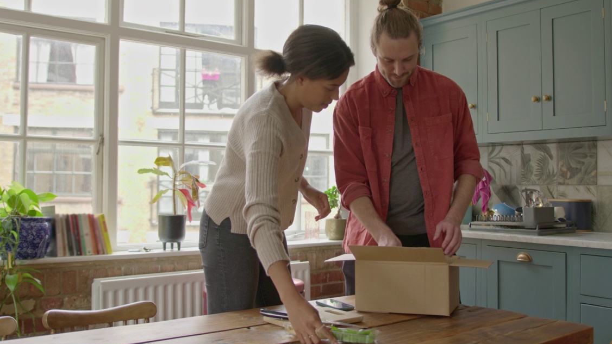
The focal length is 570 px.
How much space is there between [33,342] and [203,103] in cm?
235

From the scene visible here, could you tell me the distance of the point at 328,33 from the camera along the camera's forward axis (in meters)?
1.49

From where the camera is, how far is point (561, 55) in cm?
322

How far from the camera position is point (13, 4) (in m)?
2.87

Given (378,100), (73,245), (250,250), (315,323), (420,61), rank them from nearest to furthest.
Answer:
(315,323), (250,250), (378,100), (73,245), (420,61)

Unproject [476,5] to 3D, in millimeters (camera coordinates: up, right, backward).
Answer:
(1062, 1084, -3626)

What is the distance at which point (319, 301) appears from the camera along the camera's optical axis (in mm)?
1637

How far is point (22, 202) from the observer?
250cm

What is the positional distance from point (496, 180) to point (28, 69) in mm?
2938

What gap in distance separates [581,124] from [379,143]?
181cm

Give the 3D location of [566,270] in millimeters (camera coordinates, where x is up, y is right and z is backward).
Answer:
(-498, 1321, -2906)

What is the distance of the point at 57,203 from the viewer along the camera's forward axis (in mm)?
2949

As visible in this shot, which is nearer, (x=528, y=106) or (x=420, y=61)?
(x=528, y=106)

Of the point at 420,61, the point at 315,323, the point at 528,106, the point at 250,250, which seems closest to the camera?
the point at 315,323

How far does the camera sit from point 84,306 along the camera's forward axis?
9.22ft

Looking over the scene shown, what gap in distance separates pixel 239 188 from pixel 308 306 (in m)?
0.46

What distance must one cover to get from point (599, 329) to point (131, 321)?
223 cm

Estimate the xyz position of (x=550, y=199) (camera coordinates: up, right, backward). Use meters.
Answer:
(-0.17, 1.52, -3.55)

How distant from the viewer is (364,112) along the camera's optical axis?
184cm

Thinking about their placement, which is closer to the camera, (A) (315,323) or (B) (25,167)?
(A) (315,323)

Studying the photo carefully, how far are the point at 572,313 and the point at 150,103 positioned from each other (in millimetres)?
2525

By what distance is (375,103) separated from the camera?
1.86m
